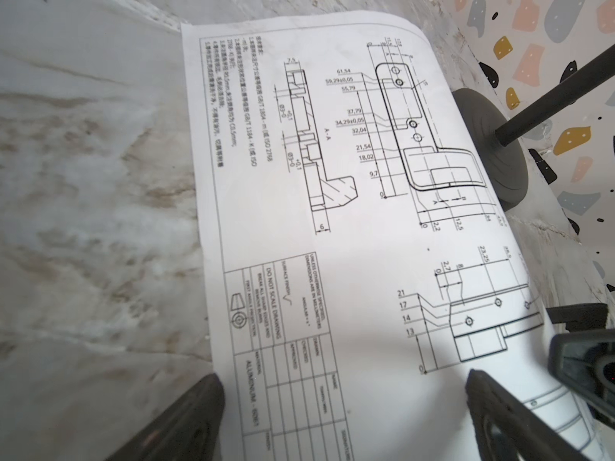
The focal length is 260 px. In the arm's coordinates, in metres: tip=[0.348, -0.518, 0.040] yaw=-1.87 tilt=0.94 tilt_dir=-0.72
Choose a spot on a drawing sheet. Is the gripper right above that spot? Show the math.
Drawing sheet: pixel (370, 293)
Going straight down, the gripper lands at: (324, 387)
Error right in the image ~ 0.013 m
Error up in the image ~ 0.034 m
Image right, in the arm's axes = (cos(yaw), sin(yaw)) = (cos(-1.87), sin(-1.87)) = (-0.295, -0.956)
Image up, in the arm's axes = (-sin(yaw), cos(yaw)) = (0.956, -0.295)
Move = error right * image right + error up * image up = 0.013 * (-0.295, -0.956) + 0.034 * (0.956, -0.295) = (0.029, -0.022) m
New position = tip + move = (0.348, -0.518) + (0.029, -0.022) = (0.377, -0.540) m
Length of the move = sqrt(0.029**2 + (-0.022)**2) = 0.036 m
Lined up (within 0.02 m)? 0.036 >= 0.02, so no
